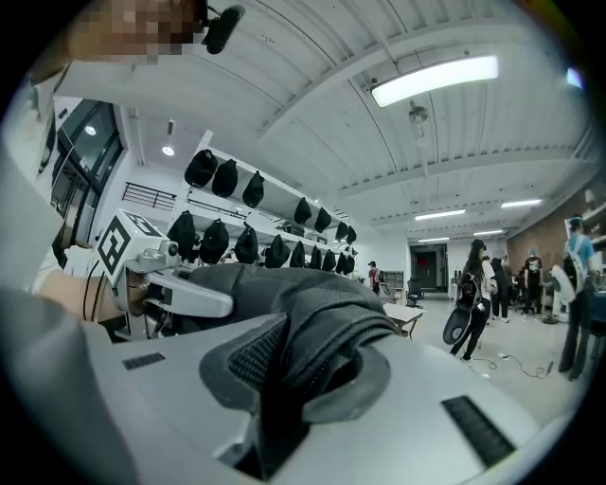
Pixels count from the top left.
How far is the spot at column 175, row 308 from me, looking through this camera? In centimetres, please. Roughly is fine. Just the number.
11

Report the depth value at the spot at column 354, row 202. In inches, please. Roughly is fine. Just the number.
134

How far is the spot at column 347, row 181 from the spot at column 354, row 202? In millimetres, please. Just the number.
889

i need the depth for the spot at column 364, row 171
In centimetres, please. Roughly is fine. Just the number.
230

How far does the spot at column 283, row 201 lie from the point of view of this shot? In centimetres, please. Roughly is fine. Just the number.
142

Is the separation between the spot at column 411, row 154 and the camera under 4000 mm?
yes

